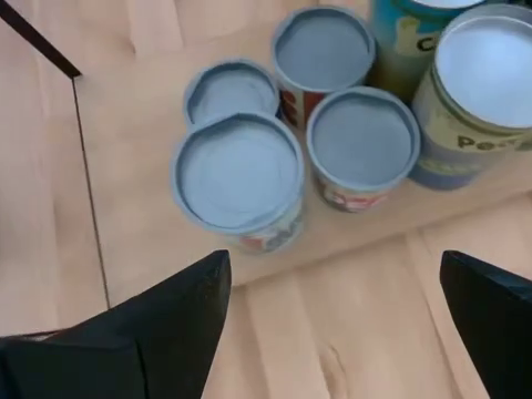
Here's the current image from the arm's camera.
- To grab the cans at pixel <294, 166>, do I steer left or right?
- Left.
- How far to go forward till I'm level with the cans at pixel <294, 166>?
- Looks like 7.8 centimetres.
